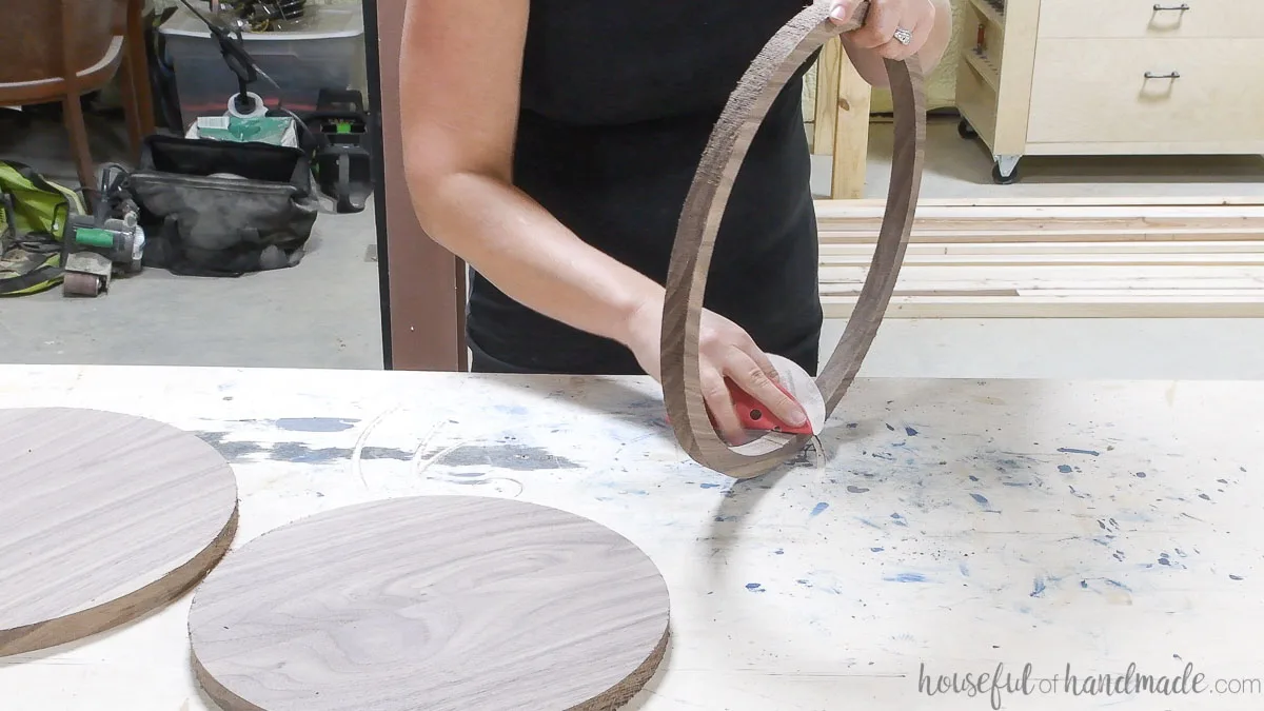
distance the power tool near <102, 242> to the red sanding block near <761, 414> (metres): 2.47
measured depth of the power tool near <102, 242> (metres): 3.59
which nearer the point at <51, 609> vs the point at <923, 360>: point at <51, 609>
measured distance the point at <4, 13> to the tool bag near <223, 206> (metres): 0.59
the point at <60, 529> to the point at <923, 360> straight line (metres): 2.05
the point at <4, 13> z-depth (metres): 3.60
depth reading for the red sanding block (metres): 1.45
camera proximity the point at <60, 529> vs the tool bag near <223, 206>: point at <60, 529>
